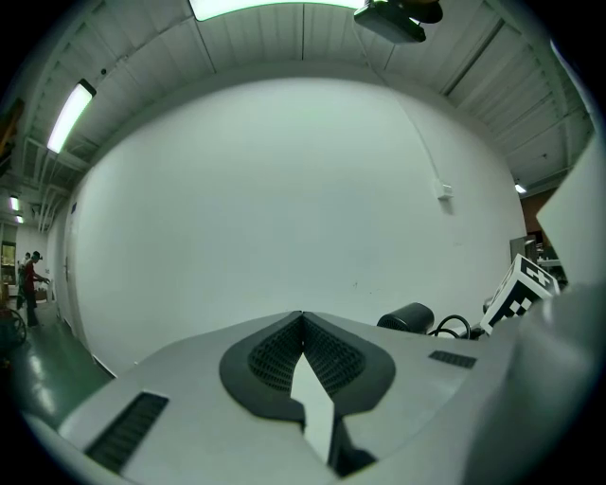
Measured from the camera, is the point at 418,318 farther than the point at 291,249? Reply YES or NO.
Answer: NO
Find the distance between the point at 286,158 and the camera. Tell me briefly.
Answer: 52.3 cm.
Work out how far the point at 418,318 is from the point at 210,256. Tell me briefly.
Answer: approx 61.4 cm
Distance of the point at 299,193 from camera < 23 cm? Reply YES or NO.
Answer: NO
Does the point at 210,256 fall at a range of less than 100 cm from the camera? Reply YES or NO.
Answer: YES
